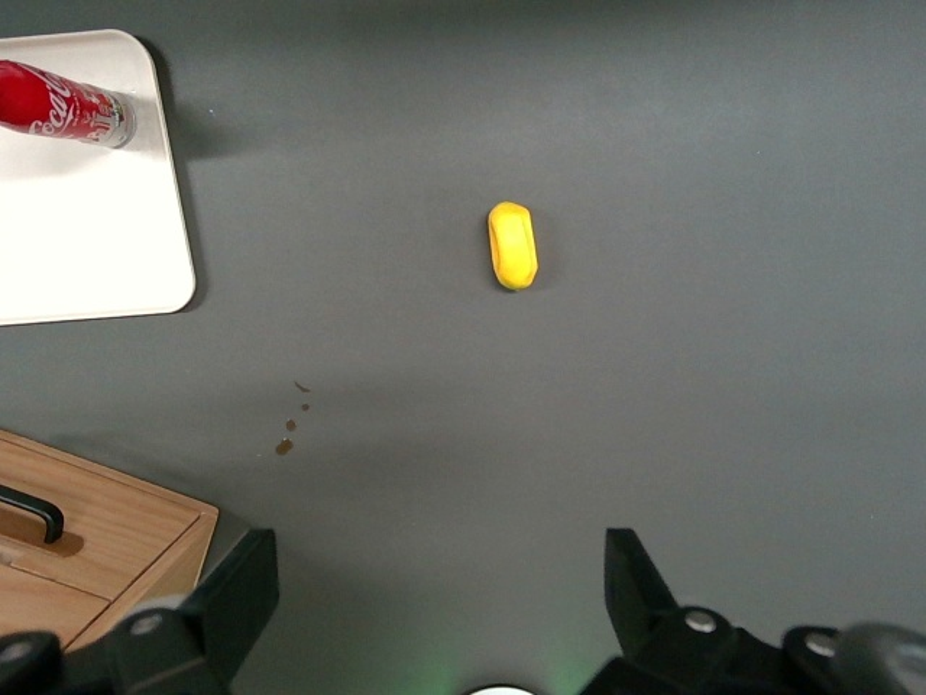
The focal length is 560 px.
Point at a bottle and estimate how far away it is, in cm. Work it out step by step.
Position in the image: (65, 104)
Edges: (60, 137), (69, 82)
Size in the image = sqrt((69 - 60)^2 + (137 - 82)^2) = 56 px
Actual size: about 4.6 cm
Distance from the camera = focal length * actual size / size in the image = 560 * 4.6 / 56 = 46.0 cm
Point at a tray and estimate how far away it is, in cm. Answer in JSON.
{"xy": [86, 216], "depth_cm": 55.9}
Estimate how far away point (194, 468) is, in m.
0.621
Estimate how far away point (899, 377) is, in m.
0.582
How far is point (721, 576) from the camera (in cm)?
64.0
